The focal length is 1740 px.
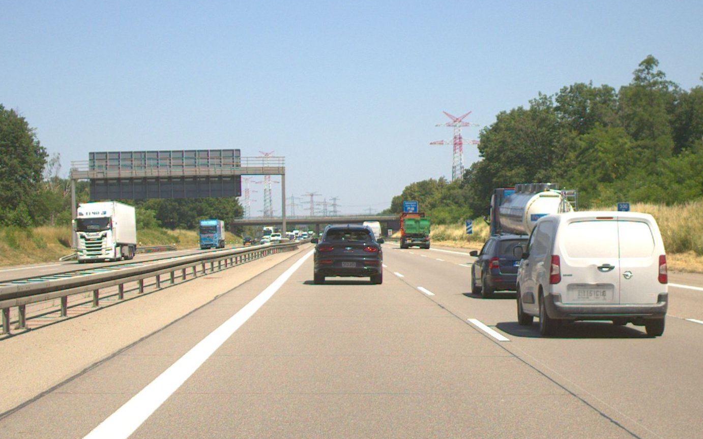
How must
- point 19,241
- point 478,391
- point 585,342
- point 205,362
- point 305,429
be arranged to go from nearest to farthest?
point 305,429 < point 478,391 < point 205,362 < point 585,342 < point 19,241

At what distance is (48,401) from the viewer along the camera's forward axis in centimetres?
1525

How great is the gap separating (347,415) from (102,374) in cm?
456

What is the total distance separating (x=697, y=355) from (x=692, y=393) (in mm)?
4965

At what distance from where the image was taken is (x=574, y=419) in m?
14.1

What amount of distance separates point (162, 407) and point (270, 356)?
5989mm

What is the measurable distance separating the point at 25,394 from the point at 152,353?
16.5 feet

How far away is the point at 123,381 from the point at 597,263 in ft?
26.8

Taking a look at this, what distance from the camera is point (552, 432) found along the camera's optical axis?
43.3 feet

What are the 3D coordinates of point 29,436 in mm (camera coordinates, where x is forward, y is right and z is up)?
(12792, -2369, -1588)

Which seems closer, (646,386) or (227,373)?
(646,386)

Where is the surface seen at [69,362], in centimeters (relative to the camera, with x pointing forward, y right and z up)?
(1975, -320, -161)

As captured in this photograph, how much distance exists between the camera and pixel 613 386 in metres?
17.2

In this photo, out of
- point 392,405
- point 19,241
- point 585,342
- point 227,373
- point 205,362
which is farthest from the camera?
point 19,241

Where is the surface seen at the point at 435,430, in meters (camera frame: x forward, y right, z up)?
(13.35, 0.64, -1.61)

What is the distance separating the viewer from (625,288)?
23.3 m

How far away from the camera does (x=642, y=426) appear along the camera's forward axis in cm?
1365

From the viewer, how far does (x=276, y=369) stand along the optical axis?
62.9ft

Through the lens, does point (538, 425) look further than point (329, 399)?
No

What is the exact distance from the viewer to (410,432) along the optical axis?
13.1 meters

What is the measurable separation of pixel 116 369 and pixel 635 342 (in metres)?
8.08

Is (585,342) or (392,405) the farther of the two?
(585,342)

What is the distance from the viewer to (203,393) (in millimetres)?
16102
